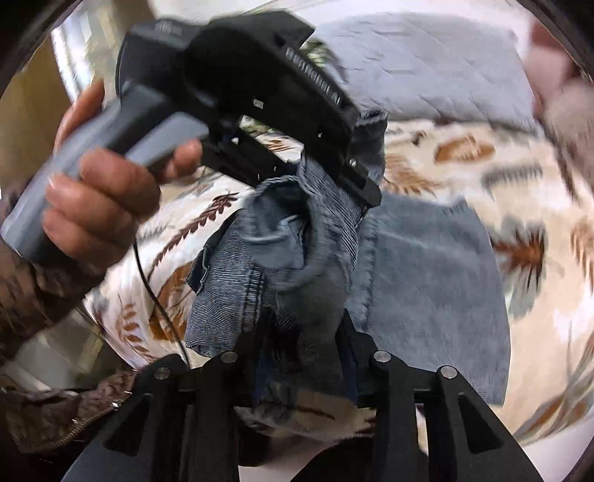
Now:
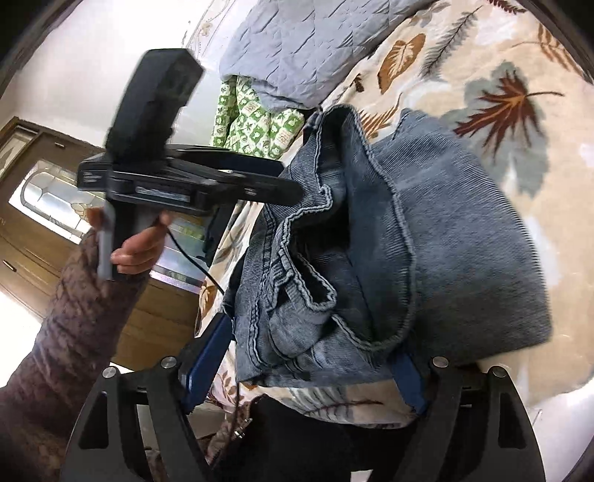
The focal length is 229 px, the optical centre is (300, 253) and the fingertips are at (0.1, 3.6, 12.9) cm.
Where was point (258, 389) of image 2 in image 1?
[171, 344]
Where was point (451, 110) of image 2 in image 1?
[491, 226]
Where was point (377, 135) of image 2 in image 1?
[419, 193]
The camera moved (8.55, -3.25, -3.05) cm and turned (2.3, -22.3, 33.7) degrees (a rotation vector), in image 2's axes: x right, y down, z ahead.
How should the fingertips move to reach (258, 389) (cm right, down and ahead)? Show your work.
Match in image 1: (171, 344)
Lens distortion: large, but it has little effect on this depth
Corrected for the turn = (171, 344) rotated by (-2.3, 22.3, -33.7) degrees = (333, 375)
Parallax in x = 333 − 258 = 75 px
Pixels from centre = 333 − 300 = 33 px
Depth = (focal length × move right − pixels from centre × move ahead) / parallax = (229 × 8.55 − 33 × (-3.05)) / 75 = (1957.95 − (-100.65)) / 75 = 2058.6 / 75 = 27.4 cm
Right of the camera ≈ -5.9 cm
Down from the camera ≈ 18.9 cm
From the fingertips = (right, down, depth) − fingertips = (-5.9, 18.9, 27.4) − (0.1, 3.6, 12.9) = (-6.0, 15.3, 14.5) cm
Would the fingertips close on that exact spot? no
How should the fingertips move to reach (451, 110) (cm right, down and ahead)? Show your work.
Match in image 1: (491, 226)
Lens distortion: too large to triangulate
Depth by eye ≈ 14.2 cm
Right of the camera ≈ 13.5 cm
Down from the camera ≈ -12.9 cm
From the fingertips = (right, down, depth) − fingertips = (13.5, -12.9, 14.2) − (0.1, 3.6, 12.9) = (13.4, -16.5, 1.3) cm
Would the fingertips close on that exact spot? no
